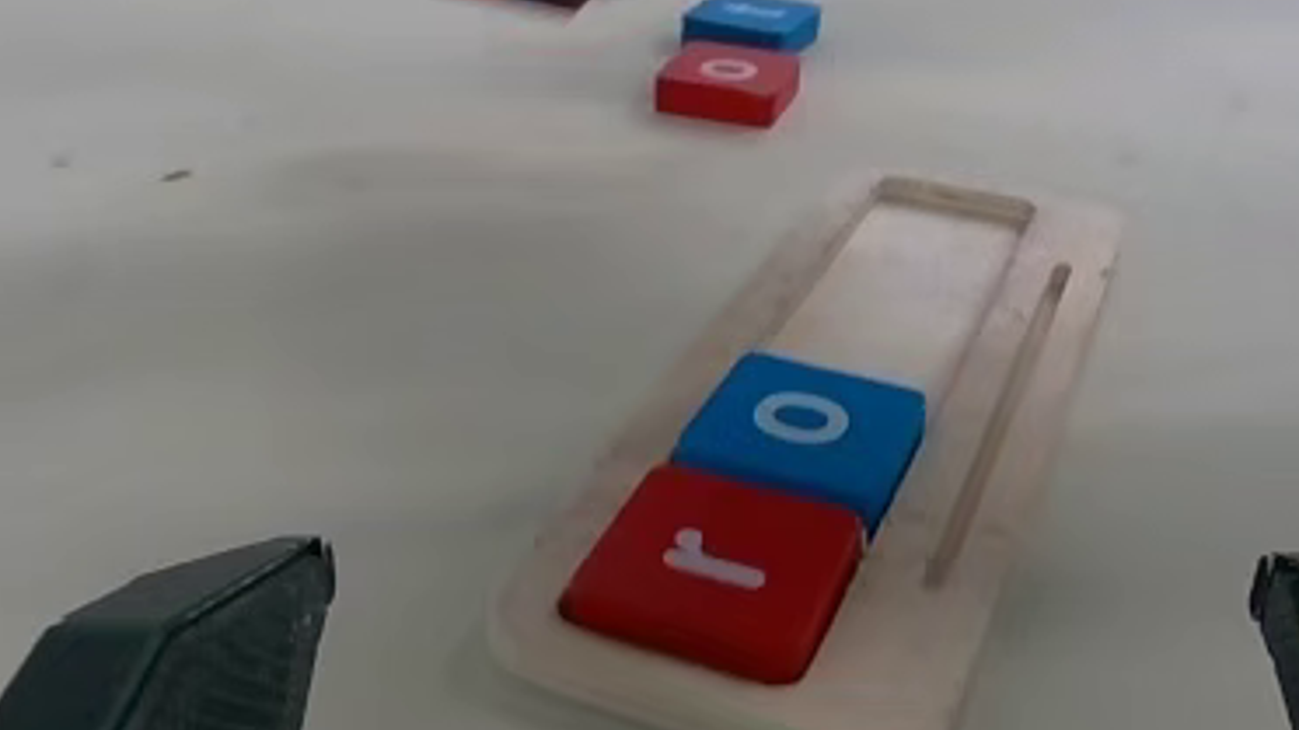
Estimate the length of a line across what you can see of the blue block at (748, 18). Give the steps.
True size ≈ 3.7 cm
Edges: (685, 11), (820, 28)
Size in pixels = √((820 − 685)² + (28 − 11)²) = 136 px
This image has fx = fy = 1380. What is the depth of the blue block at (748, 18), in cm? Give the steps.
Distance from the camera = focal length × true size ÷ size in pixels = 1380 × 3.7 ÷ 136 = 37.5 cm
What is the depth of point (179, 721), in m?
0.073
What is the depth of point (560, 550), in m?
0.200
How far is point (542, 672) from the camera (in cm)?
18.3
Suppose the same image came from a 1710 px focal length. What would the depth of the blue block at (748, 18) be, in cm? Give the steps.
Distance from the camera = focal length × true size ÷ size in pixels = 1710 × 3.7 ÷ 136 = 46.5 cm
